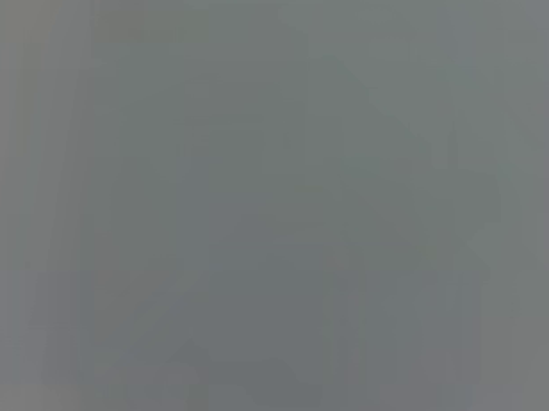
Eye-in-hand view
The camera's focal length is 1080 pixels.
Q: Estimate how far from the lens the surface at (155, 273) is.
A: 50.1 centimeters
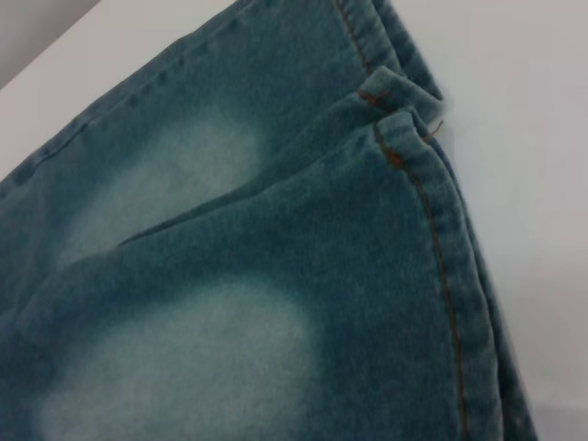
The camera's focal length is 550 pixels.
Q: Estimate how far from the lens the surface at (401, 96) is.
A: 23.0 centimeters
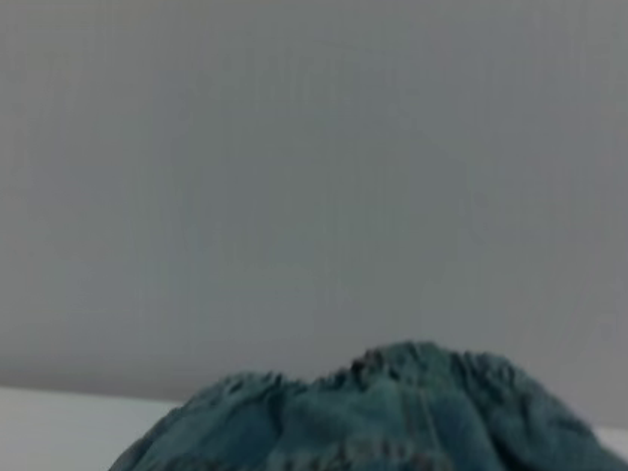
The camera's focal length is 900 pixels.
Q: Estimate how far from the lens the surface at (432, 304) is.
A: 48.8 centimeters
